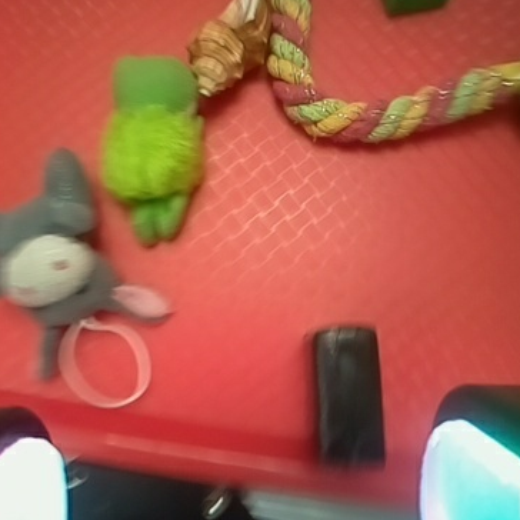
Question: If a laser pointer's dot moved from the grey stuffed mouse to the green fuzzy toy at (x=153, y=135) on a screen displaying this picture, would it travel right or left?
(1) left (2) right
Answer: 2

Question: In which direction, right or left, would the green fuzzy toy travel across the frame if it were taken away from the middle?
(1) left (2) right
Answer: 1

